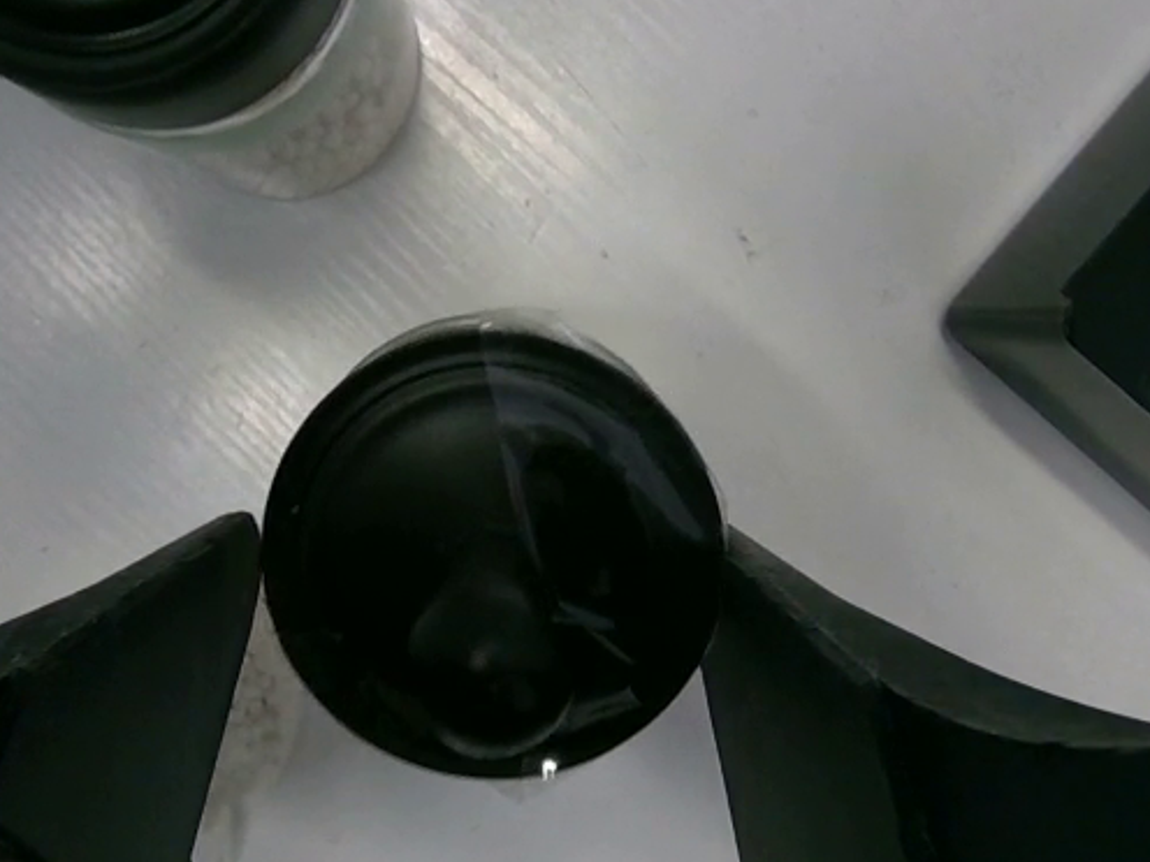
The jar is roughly 6.1 centimeters across.
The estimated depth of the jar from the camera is 11.6 centimeters.
